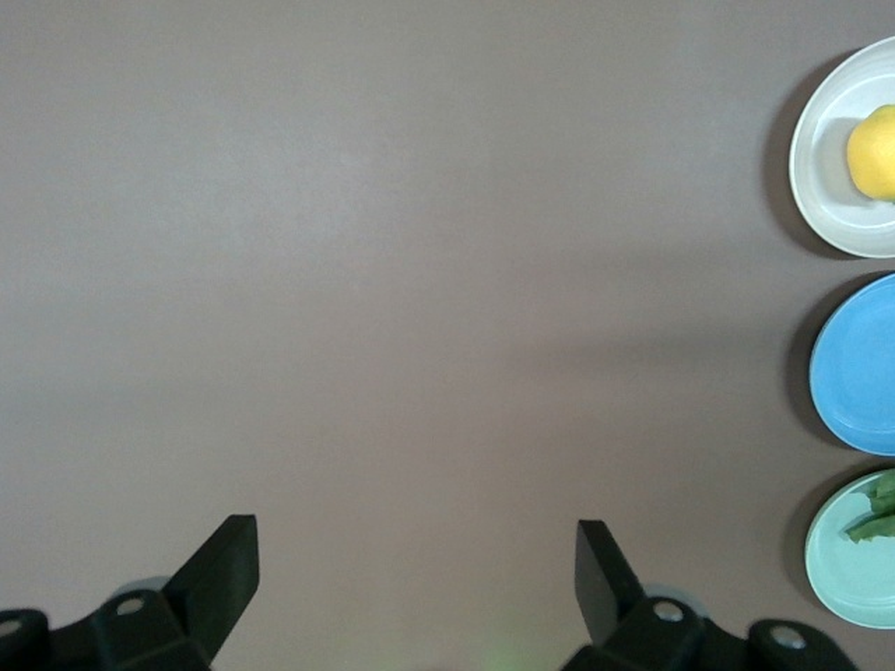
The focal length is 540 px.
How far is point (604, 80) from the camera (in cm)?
51.6
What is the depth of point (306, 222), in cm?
55.4
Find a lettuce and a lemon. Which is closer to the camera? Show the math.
Lettuce: at (874, 522), depth ≈ 59.0 cm
Lemon: at (874, 153), depth ≈ 47.4 cm
Comparison: 47.4 < 59.0
Closer to the camera: lemon
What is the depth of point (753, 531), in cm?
61.7
